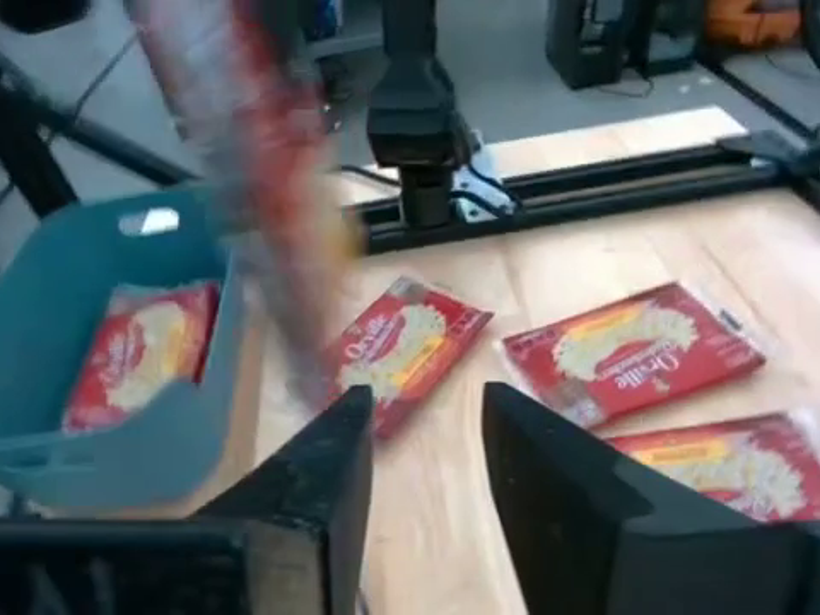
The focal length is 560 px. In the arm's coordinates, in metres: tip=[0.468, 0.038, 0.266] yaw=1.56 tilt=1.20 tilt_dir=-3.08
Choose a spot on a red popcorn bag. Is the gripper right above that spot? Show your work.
Red popcorn bag: pixel (651, 347)
Where the gripper would land: below the picture
Offset right in the picture ≈ 0.162 m
Offset up in the picture ≈ 0.228 m
Picture right, in the arm's axes = (cos(yaw), sin(yaw)) = (cos(1.56), sin(1.56)) = (0.011, 1.000)
Picture up, in the arm's axes = (-sin(yaw), cos(yaw)) = (-1.000, 0.011)
Move = offset right × picture right + offset up × picture up = 0.162 × (0.011, 1.000) + 0.228 × (-1.000, 0.011) = (-0.226, 0.165) m
New position = tip + move = (0.468, 0.038) + (-0.226, 0.165) = (0.242, 0.203) m
Length of the move = √((-0.226)² + 0.165²) = 0.280 m
Lined up (within 0.02 m)? 0.280 ≥ 0.02, so no
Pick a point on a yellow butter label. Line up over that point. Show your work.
Yellow butter label: pixel (701, 451)
Where the gripper would land: below the picture
Offset right in the picture ≈ 0.161 m
Offset up in the picture ≈ 0.137 m
Picture right, in the arm's axes = (cos(yaw), sin(yaw)) = (cos(1.56), sin(1.56)) = (0.011, 1.000)
Picture up, in the arm's axes = (-sin(yaw), cos(yaw)) = (-1.000, 0.011)
Move = offset right × picture right + offset up × picture up = 0.161 × (0.011, 1.000) + 0.137 × (-1.000, 0.011) = (-0.135, 0.163) m
New position = tip + move = (0.468, 0.038) + (-0.135, 0.163) = (0.333, 0.201) m
Length of the move = √((-0.135)² + 0.163²) = 0.212 m
Lined up before moving (within 0.02 m)? 0.212 ≥ 0.02, so no
